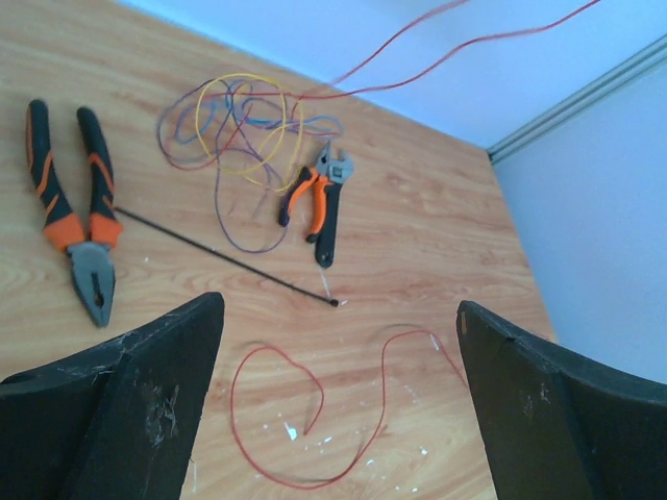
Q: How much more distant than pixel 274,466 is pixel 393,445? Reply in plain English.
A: Just about 8.9cm.
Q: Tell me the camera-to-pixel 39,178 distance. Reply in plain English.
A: Approximately 31.6cm.
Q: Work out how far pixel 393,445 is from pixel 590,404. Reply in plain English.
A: roughly 42.3cm
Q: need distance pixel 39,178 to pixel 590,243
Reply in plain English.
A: About 90.5cm apart.
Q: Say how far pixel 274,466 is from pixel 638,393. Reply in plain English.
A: Somewhere around 35.4cm.
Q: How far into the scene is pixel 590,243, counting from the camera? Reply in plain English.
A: Pixel 590,243 sits about 82.3cm away.
